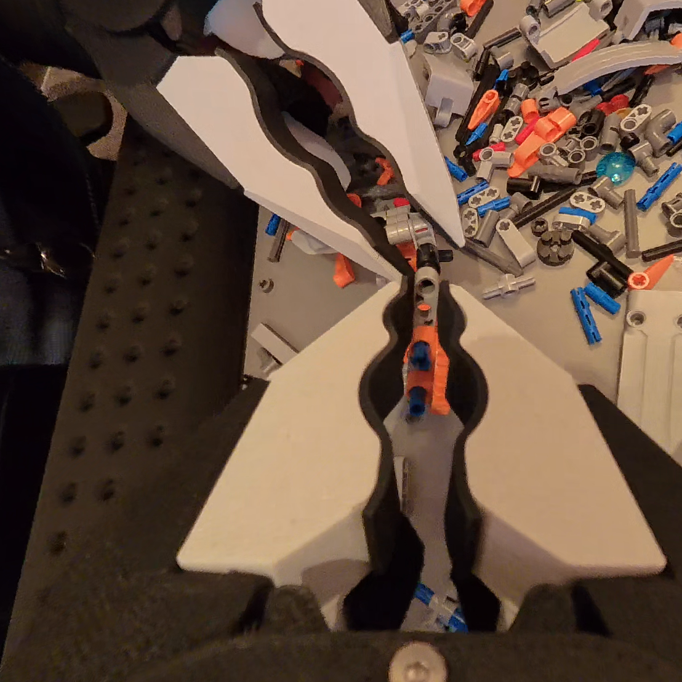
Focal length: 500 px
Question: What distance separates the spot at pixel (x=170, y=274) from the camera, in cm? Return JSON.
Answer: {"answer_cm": 28}

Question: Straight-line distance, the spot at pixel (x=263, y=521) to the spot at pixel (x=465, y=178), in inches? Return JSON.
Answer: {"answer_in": 8}

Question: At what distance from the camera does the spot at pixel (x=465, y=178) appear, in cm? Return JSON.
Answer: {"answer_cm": 23}

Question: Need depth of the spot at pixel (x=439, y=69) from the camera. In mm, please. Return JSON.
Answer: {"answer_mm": 240}

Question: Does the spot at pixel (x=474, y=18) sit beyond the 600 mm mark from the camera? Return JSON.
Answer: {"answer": false}

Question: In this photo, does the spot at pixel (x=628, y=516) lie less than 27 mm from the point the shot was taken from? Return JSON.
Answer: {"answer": false}

